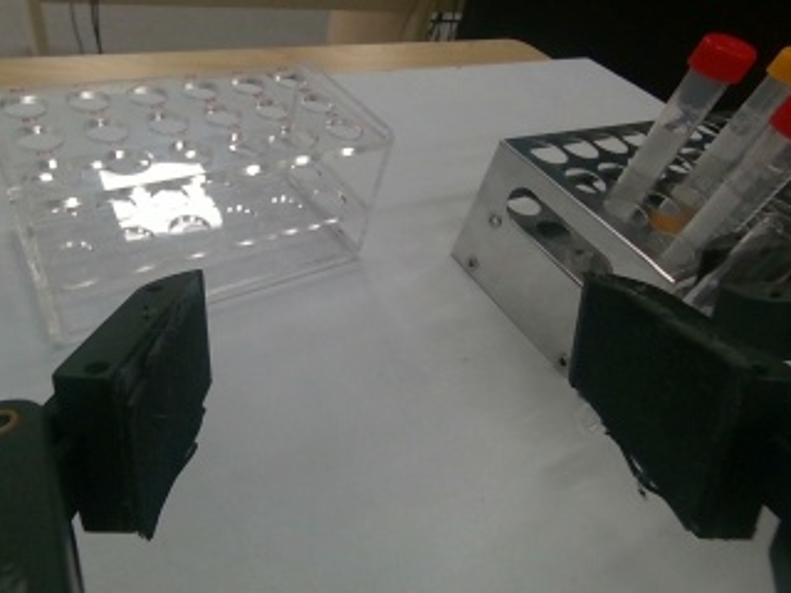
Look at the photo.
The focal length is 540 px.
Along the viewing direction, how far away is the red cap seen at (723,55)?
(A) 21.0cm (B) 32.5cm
A
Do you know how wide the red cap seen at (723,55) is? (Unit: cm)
2.0cm
